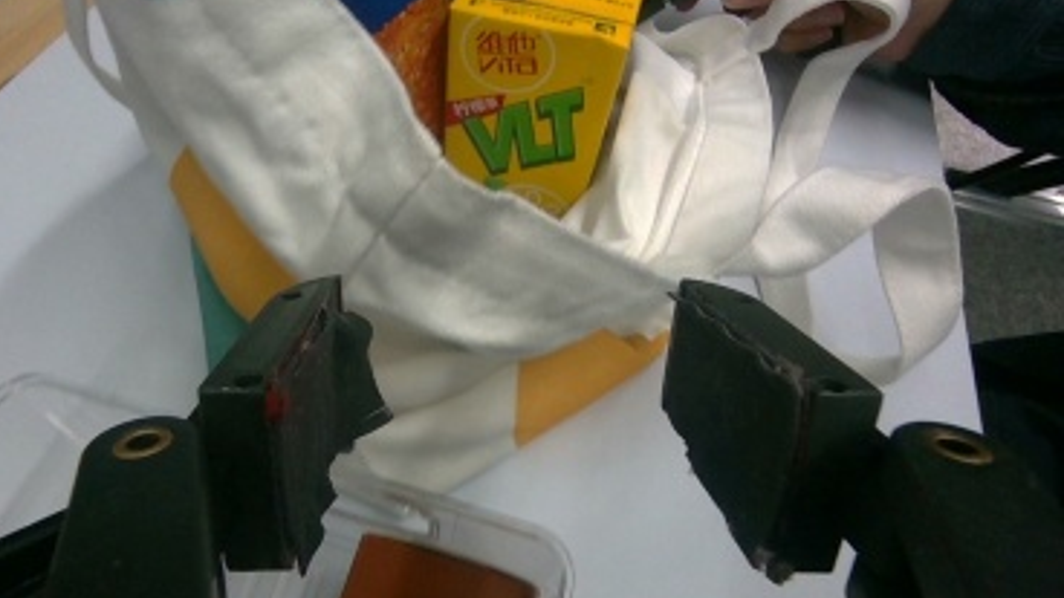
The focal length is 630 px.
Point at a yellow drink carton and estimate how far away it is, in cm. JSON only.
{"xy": [542, 15], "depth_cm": 21.4}
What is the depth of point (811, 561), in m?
0.079
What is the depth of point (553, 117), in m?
0.240
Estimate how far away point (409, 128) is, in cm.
13.5
